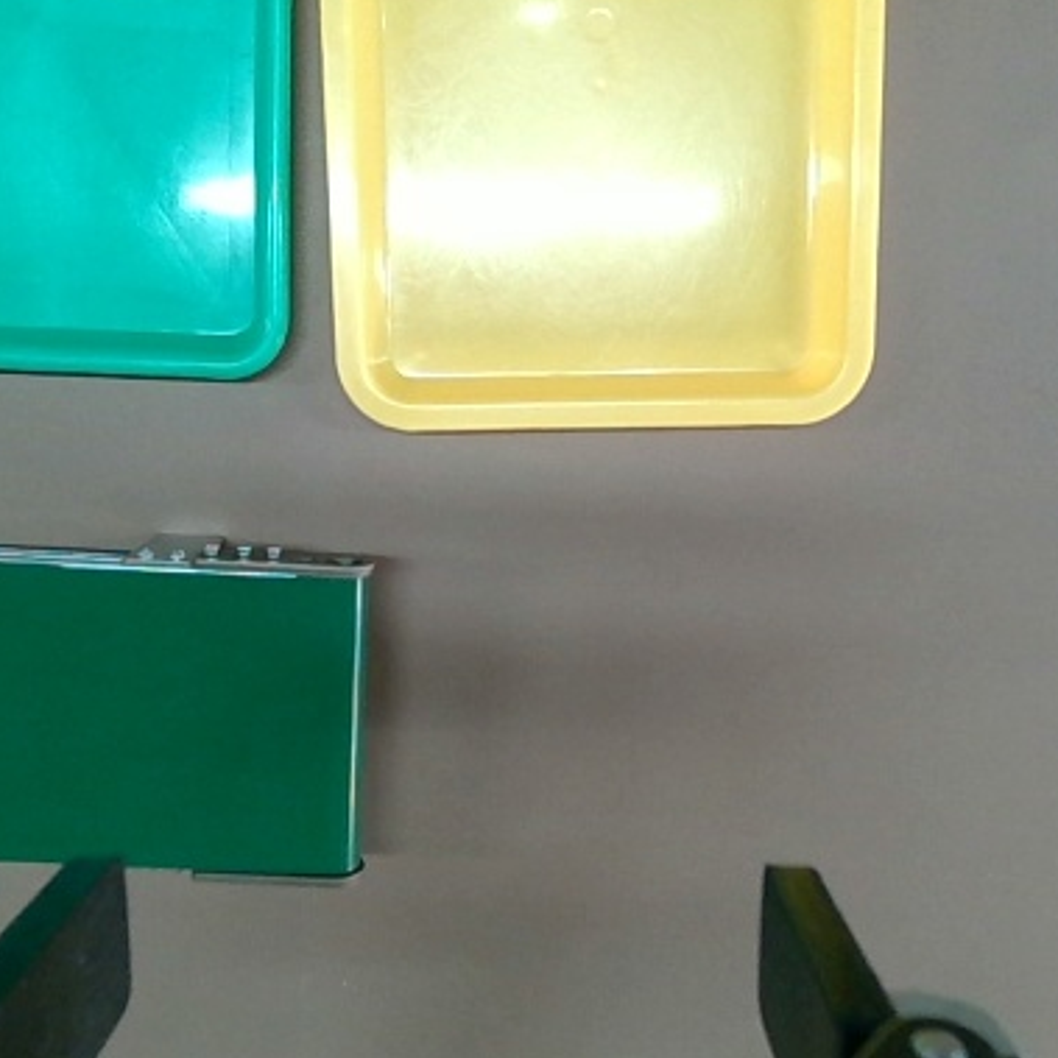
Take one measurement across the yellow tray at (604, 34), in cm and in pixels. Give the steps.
Physical span ≈ 26.3 cm
Opposite edges: (328, 127), (877, 127)
Span in the image = 877 - 328 = 549 px
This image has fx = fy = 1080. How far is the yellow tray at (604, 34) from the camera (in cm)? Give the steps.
Depth = focal length * physical span / span in the image = 1080 * 26.3 / 549 = 51.7 cm
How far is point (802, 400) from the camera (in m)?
0.539
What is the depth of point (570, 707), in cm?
58.6
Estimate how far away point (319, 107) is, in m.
0.532
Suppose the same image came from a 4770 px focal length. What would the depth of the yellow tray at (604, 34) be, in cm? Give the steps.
Depth = focal length * physical span / span in the image = 4770 * 26.3 / 549 = 228.5 cm
